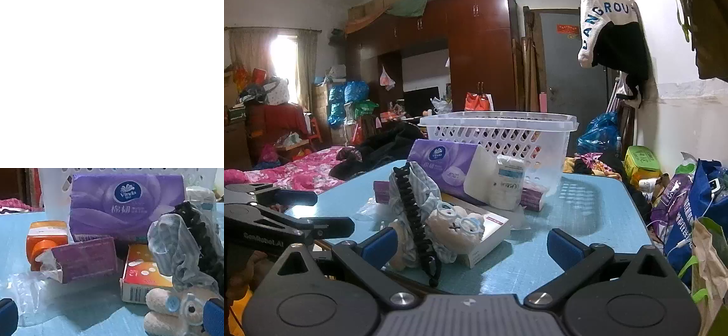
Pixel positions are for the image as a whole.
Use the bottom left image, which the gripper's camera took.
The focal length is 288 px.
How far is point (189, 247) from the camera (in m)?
0.20
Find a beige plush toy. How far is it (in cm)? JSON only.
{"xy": [177, 314], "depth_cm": 20.7}
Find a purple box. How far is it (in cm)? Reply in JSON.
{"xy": [85, 263], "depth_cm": 25.3}
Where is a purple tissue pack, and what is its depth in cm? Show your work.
Pixel: (127, 205)
Opposite edges: (126, 240), (127, 174)
Span in pixels = √((127 - 126)² + (240 - 174)²) = 66 px
Real span ≈ 7.0 cm
Distance = focal length × real span / span in pixels = 288 × 7.0 / 66 = 30.5 cm
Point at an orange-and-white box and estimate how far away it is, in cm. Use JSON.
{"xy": [142, 276], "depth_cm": 25.9}
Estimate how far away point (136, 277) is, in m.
0.26
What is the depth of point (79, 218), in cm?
28.6
